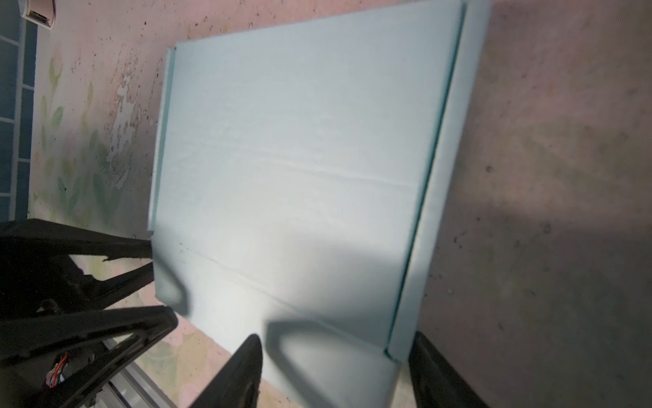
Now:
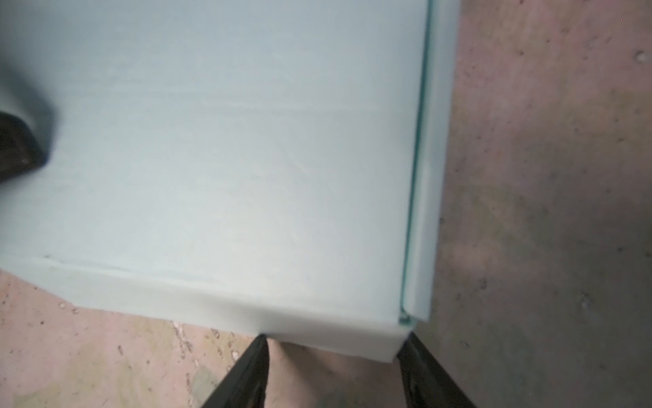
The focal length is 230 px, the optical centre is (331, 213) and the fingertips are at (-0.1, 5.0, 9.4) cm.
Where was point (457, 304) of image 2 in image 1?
[517, 252]
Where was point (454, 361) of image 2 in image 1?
[518, 311]
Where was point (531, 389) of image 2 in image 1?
[627, 343]
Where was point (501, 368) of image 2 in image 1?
[581, 319]
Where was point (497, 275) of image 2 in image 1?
[564, 216]
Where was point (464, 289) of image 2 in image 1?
[523, 235]
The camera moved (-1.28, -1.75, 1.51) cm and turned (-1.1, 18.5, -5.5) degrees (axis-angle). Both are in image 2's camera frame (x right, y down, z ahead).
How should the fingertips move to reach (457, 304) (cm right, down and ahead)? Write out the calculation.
Match in image 1: (517, 252)
Lens distortion: small
Without the rotation = (517, 252) rotated by (1.1, -18.5, 5.5) degrees = (413, 253)
Shift in y = 253 - 304 = -51 px
Pixels from centre = 253 - 213 = 40 px
Depth = (focal length * move down - pixels from centre * move ahead) / shift = (230 * (-1.75) - 40 * 1.51) / (-51) = (-402.5 - 60.4) / (-51) = -462.9 / (-51) = 9.1 cm
Right of the camera ≈ 5.0 cm
Down from the camera ≈ 3.3 cm
Offset = (right, down, depth) - fingertips = (5.0, 3.3, 9.1) - (-0.1, 5.0, 9.4) = (5.1, -1.7, -0.3) cm
Would closing now pinch that exact spot? no
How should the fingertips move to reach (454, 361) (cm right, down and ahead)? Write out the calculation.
Match in image 1: (518, 311)
Lens distortion: small
Without the rotation = (518, 311) rotated by (1.1, -18.5, 5.5) degrees = (409, 301)
Shift in y = 301 - 361 = -60 px
Pixels from centre = 301 - 213 = 88 px
Depth = (focal length * move down - pixels from centre * move ahead) / shift = (230 * (-1.75) - 88 * 1.51) / (-60) = (-402.5 - 132.88) / (-60) = -535.38 / (-60) = 8.9 cm
Right of the camera ≈ 4.7 cm
Down from the camera ≈ 5.3 cm
Offset = (right, down, depth) - fingertips = (4.7, 5.3, 8.9) - (-0.1, 5.0, 9.4) = (4.8, 0.3, -0.5) cm
Would closing now pinch that exact spot? maybe
